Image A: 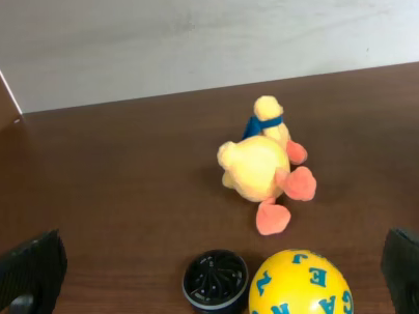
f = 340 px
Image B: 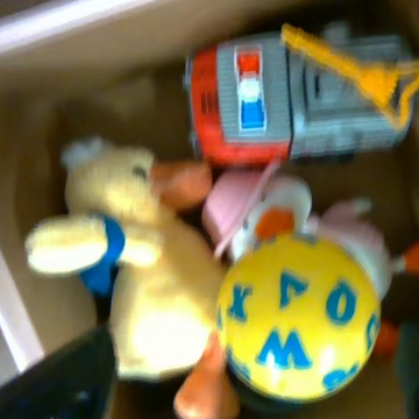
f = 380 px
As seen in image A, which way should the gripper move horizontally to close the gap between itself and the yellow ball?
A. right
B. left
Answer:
A. right
